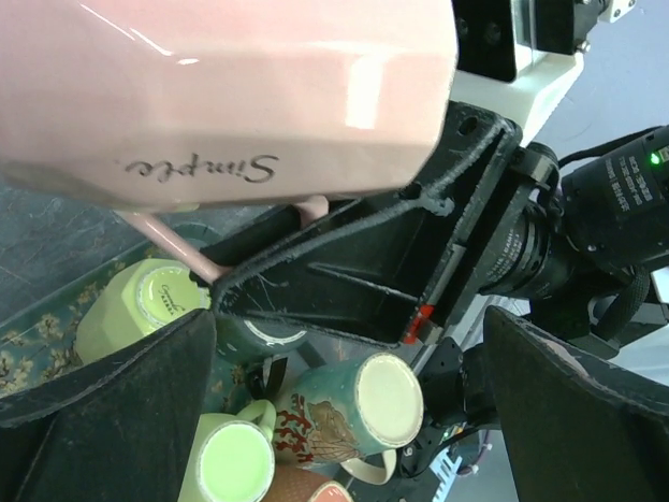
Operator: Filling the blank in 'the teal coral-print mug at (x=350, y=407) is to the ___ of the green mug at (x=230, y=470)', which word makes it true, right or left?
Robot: right
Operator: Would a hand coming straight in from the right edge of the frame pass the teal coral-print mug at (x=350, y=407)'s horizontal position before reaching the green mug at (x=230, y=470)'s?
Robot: yes
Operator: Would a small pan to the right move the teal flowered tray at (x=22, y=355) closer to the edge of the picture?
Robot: yes
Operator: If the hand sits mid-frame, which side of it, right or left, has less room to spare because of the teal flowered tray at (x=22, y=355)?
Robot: left
